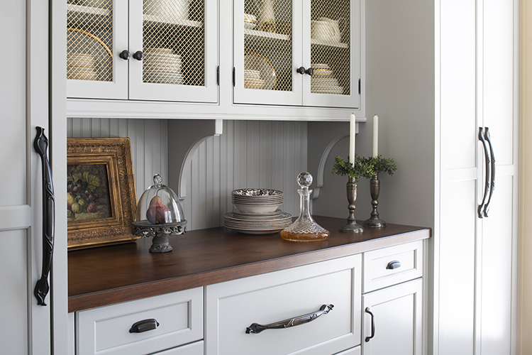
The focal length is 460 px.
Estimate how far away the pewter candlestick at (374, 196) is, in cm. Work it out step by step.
Opposite edges: (376, 172), (385, 226)
Actual size ≈ 24.3 cm
Size in the image = √((385 − 376)² + (226 − 172)²) = 55 px
Distance from the camera = focal length × actual size / size in the image = 460 × 24.3 / 55 = 203.2 cm
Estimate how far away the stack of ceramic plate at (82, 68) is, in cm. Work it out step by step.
Opposite edges: (66, 74), (97, 74)
Actual size ≈ 9.1 cm
Size in the image = 97 − 66 = 31 px
Distance from the camera = focal length × actual size / size in the image = 460 × 9.1 / 31 = 135.0 cm
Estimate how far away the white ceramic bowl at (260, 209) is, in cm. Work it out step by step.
Opposite edges: (233, 204), (280, 204)
Actual size ≈ 18.9 cm
Size in the image = 280 − 233 = 47 px
Distance from the camera = focal length × actual size / size in the image = 460 × 18.9 / 47 = 185.0 cm
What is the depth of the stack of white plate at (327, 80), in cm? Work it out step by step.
Opposite edges: (311, 87), (343, 87)
Actual size ≈ 14.0 cm
Size in the image = 343 − 311 = 32 px
Distance from the camera = focal length × actual size / size in the image = 460 × 14.0 / 32 = 201.2 cm
